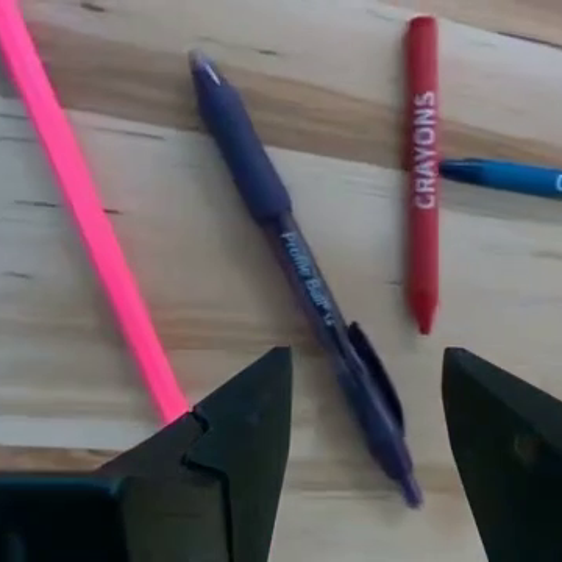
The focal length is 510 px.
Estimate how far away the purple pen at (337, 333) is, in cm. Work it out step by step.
Actual size: about 14.8 cm
Endpoints: (195, 52), (421, 498)
Apparent size = sqrt((421 - 195)^2 + (498 - 52)^2) = 500 px
Distance = focal length * actual size / apparent size = 510 * 14.8 / 500 = 15.1 cm
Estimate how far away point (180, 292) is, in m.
0.139
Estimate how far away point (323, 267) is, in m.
0.147
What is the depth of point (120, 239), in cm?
13.4
